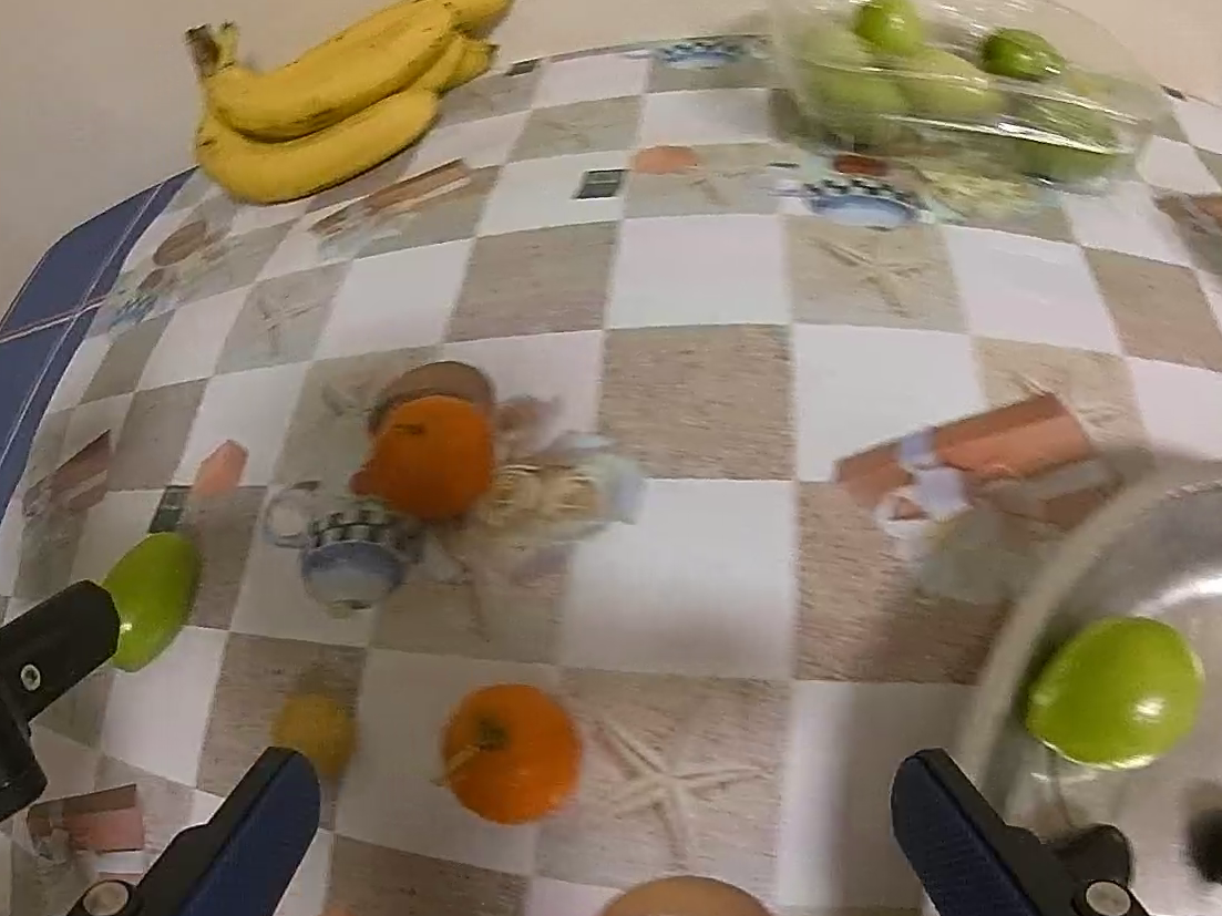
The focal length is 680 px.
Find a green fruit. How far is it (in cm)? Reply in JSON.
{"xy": [1117, 691], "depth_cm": 12.6}
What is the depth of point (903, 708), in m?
0.17
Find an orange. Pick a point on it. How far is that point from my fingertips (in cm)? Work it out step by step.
Where the fingertips would meet: pixel (606, 747), depth ~ 12.9 cm
Orange: pixel (511, 765), depth ~ 15.5 cm
Ahead = object depth - fingertip depth = 15.5 - 12.9 = 2.6 cm
Right of the fingertips ~ -2.2 cm
Down from the fingertips ~ 1.2 cm
Distance = sqrt(ahead**2 + right**2 + down**2) = sqrt(2.6**2 + (-2.2)**2 + 1.2**2) = 3.6 cm
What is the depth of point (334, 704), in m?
0.19
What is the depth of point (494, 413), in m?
0.23
